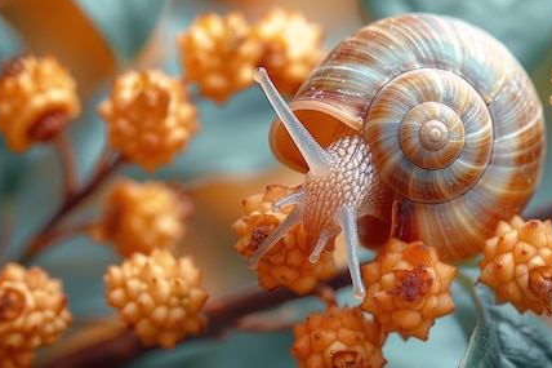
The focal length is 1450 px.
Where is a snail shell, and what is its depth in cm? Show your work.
Pixel: (408, 141)
Edge pixels: (274, 203), (534, 92)
Size in pixels = sqrt((534 - 274)^2 + (203 - 92)^2) = 283 px
Real size ≈ 2.4 cm
Depth = focal length * real size / size in pixels = 1450 * 2.4 / 283 = 12.3 cm
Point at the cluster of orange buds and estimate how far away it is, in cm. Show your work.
Pixel: (248, 51)
Edge pixels: (181, 58), (321, 44)
Size in pixels = sqrt((321 - 181)^2 + (58 - 44)^2) = 141 px
Real size ≈ 1.3 cm
Depth = focal length * real size / size in pixels = 1450 * 1.3 / 141 = 13.4 cm
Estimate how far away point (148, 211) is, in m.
0.14
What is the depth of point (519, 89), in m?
0.12
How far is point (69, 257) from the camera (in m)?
0.17
